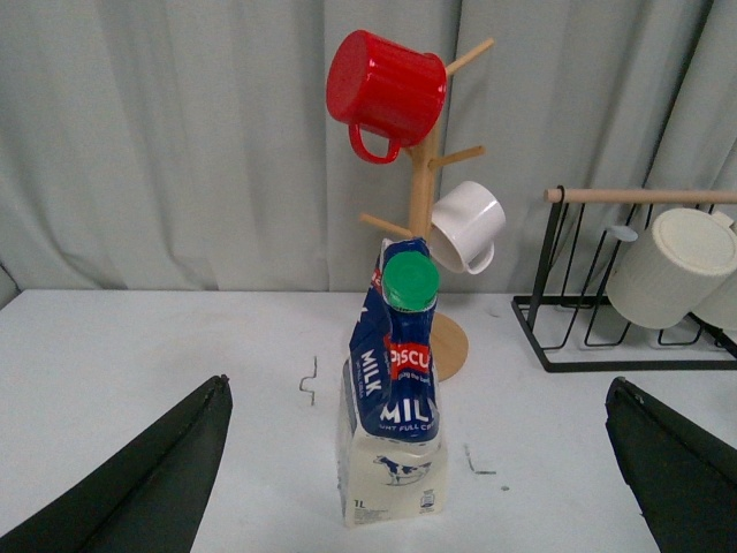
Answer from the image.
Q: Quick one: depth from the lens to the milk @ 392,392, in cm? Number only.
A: 25.8
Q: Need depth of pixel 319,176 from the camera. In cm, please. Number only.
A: 50.0
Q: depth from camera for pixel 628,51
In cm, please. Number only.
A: 43.9
